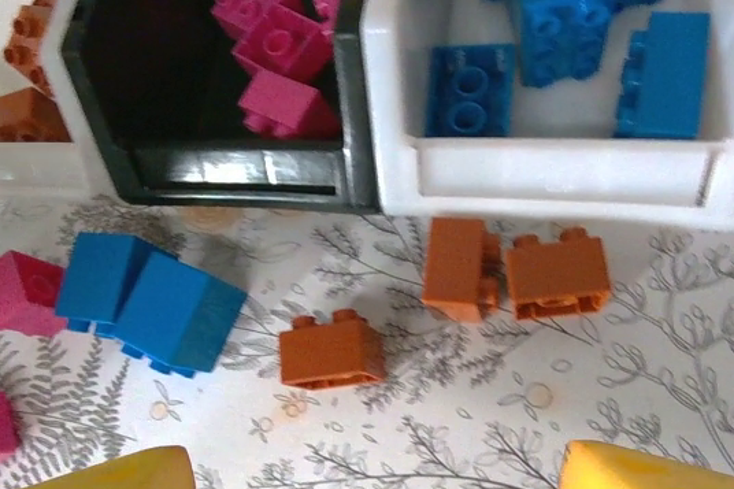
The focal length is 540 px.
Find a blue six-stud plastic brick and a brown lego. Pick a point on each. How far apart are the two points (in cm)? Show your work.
Blue six-stud plastic brick: at (471, 76), depth ~ 21.2 cm
Brown lego: at (337, 354), depth ~ 18.7 cm
Difference in the image plane ~ 11.8 cm
Depth difference = 21.2 - 18.7 = 2.5 cm
Total distance = sqrt(difference in the image plane**2 + depth difference**2) = sqrt(11.8**2 + 2.5**2) = 12.1 cm
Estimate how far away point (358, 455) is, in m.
0.206
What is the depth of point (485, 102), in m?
0.210
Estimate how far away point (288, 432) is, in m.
0.216
